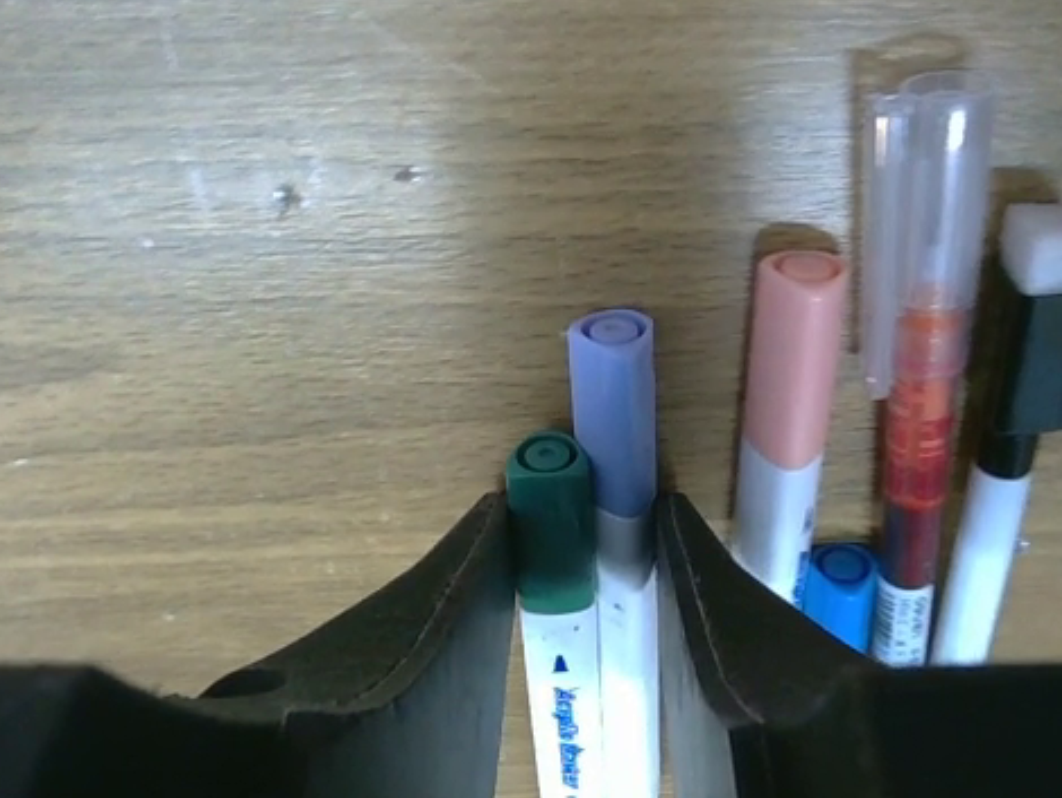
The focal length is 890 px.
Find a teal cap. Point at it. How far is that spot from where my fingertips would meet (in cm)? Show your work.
Where the fingertips would meet: at (584, 513), depth ≈ 14.9 cm
Teal cap: at (547, 475), depth ≈ 13.0 cm
Ahead = object depth - fingertip depth = 13.0 - 14.9 = -1.9 cm
Right of the fingertips ≈ -0.5 cm
Down from the fingertips ≈ -0.8 cm
Distance = √(ahead² + right² + down²) = √((-1.9)² + (-0.5)² + (-0.8)²) = 2.1 cm
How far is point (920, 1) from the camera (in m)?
0.106
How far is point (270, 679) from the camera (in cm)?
7.4
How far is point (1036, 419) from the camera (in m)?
0.126
